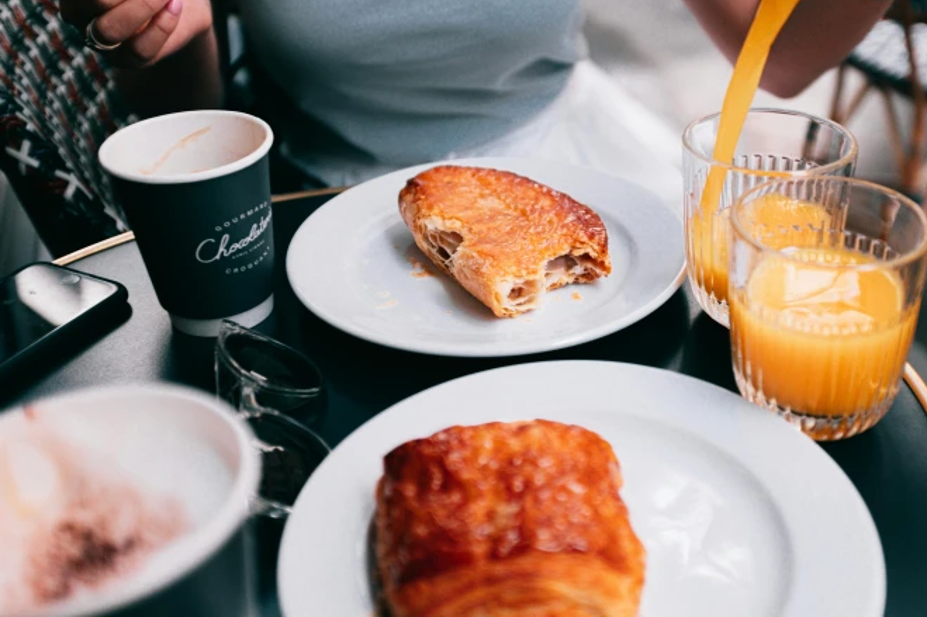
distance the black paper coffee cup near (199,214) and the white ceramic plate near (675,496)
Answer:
roughly 0.221 m
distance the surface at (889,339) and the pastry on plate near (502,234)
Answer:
roughly 0.182 m
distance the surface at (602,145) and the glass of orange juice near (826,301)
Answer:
roughly 0.376 m
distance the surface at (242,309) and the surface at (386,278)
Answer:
roughly 0.068 m
